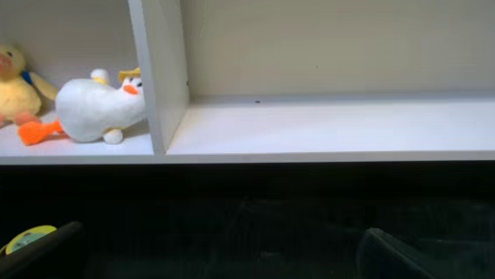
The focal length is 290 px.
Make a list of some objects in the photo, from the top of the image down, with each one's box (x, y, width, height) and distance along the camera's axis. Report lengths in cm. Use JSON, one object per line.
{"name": "white duck plush toy", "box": [18, 68, 127, 77], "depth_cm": 32.1}
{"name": "yellow round tag", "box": [5, 226, 51, 29], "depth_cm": 31.5}

